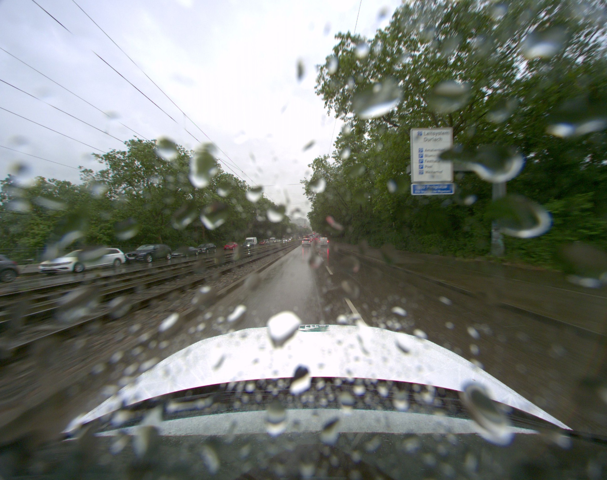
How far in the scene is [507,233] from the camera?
10045 millimetres

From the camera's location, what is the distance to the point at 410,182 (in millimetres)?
10220

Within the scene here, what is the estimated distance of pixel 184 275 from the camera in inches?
370

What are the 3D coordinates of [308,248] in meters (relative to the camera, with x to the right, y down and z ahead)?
(0.10, 1.97, 45.44)

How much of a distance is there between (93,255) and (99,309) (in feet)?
45.3

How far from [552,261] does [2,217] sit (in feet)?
249

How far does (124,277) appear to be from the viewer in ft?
32.8

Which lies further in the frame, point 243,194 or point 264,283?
point 243,194

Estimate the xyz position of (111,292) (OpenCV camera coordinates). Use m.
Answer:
(-5.22, 1.41, 6.05)

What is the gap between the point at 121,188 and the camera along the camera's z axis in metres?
29.4

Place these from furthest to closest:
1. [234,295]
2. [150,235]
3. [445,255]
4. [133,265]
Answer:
[150,235]
[133,265]
[445,255]
[234,295]

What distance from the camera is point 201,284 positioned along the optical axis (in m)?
7.42

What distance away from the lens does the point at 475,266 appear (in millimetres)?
12090

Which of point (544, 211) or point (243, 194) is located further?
point (243, 194)

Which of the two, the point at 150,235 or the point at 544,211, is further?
the point at 150,235

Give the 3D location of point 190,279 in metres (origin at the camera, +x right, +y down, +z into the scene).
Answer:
(-4.53, 1.54, 8.78)

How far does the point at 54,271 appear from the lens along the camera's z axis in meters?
13.2

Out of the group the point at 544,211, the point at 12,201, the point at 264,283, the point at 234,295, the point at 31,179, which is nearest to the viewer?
the point at 234,295

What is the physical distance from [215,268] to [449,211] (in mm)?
13112

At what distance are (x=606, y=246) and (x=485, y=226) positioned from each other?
4069mm

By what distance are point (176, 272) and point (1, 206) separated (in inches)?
2269

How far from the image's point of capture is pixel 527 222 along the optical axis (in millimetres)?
9278

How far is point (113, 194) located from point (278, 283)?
102 feet
